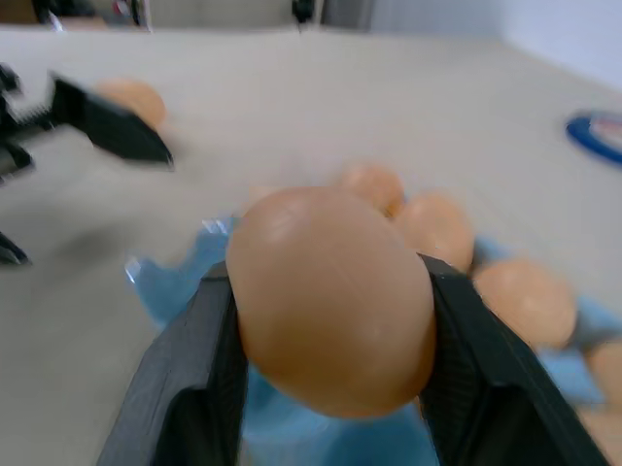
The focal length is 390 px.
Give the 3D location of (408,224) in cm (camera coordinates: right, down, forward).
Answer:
(5.2, -0.4, 19.5)

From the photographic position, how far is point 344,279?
6.6 centimetres

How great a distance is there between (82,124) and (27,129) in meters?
0.03

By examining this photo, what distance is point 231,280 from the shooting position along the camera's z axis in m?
0.08

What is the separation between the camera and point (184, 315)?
7.0 centimetres

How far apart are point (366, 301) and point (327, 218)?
18 mm

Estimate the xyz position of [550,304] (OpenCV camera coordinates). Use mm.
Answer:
(104, 31, 162)

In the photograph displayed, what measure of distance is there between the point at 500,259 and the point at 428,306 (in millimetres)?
147

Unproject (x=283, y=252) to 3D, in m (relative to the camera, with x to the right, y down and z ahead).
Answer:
(-0.004, 0.004, 0.069)

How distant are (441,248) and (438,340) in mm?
120

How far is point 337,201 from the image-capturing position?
0.08m

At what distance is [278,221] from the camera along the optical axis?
7.5 centimetres

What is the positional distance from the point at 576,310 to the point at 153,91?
295 mm

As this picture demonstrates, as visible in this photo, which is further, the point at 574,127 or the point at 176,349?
the point at 574,127

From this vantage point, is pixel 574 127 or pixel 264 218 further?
pixel 574 127

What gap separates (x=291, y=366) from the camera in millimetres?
67

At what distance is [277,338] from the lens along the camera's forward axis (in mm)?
67

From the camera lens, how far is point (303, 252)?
0.223ft

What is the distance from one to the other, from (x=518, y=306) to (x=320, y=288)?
0.13 m

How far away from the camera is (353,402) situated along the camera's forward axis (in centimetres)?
6.6
